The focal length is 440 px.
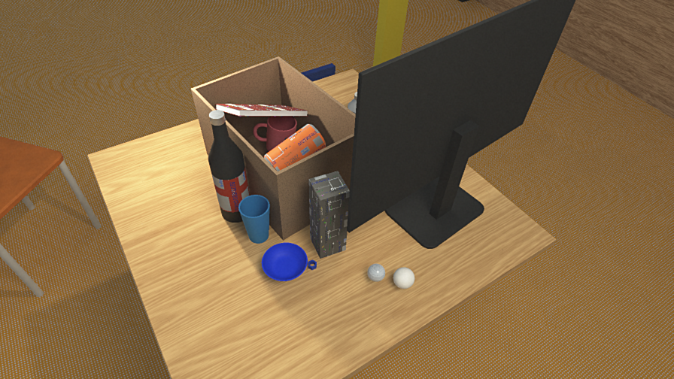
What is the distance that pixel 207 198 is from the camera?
113.1cm

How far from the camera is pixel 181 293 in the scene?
944 mm

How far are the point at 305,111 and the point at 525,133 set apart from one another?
6.512 feet

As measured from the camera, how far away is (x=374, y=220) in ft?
3.604

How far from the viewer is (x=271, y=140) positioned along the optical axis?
1.157 m

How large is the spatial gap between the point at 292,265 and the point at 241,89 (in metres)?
0.500

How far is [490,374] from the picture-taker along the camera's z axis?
1.681 m

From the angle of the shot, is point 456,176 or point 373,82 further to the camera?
point 456,176

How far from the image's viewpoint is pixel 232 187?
0.991m

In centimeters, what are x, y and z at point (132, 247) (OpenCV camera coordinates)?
(-47.7, 13.4, 102.2)

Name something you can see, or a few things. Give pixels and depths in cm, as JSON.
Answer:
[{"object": "ball", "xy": [404, 277], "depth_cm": 93.8}, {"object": "box", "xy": [329, 213], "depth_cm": 90.9}, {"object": "bottle", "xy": [227, 169], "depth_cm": 94.9}]

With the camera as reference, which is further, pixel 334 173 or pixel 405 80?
pixel 334 173

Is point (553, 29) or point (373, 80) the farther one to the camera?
point (553, 29)

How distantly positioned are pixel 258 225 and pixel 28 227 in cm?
170.3

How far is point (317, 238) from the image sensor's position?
97.8 centimetres

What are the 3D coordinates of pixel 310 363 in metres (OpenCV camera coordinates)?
(-0.052, 0.337, 0.849)

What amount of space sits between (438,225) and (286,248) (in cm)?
37.5

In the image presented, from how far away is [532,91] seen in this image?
1.066 metres
